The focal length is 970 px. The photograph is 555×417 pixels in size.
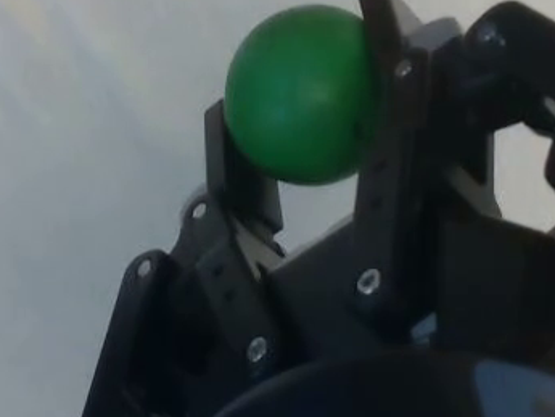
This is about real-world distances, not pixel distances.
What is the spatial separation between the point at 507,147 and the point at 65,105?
222mm

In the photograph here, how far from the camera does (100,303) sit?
0.58 metres

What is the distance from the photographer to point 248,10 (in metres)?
0.46

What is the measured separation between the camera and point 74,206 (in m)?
0.53

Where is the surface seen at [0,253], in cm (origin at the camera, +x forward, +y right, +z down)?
(55.8, -16.1, 2.6)

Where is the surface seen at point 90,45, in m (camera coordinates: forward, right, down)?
(0.472, -0.091, -0.079)

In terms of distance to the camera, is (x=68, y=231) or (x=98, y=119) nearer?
(x=98, y=119)

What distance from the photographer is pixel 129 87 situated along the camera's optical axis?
0.48m

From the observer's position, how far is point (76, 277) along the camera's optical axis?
565 millimetres

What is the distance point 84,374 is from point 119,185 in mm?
155

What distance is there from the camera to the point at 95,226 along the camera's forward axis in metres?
0.54

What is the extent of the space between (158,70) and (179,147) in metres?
0.05

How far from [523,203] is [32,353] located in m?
0.31

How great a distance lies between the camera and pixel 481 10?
0.45 meters

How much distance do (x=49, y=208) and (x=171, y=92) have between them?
0.11m

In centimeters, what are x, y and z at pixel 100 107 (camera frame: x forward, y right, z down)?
(49.3, -9.0, -5.2)

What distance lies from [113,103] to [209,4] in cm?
7.6

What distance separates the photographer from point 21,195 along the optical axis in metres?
0.53

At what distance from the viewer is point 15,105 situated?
0.50 meters
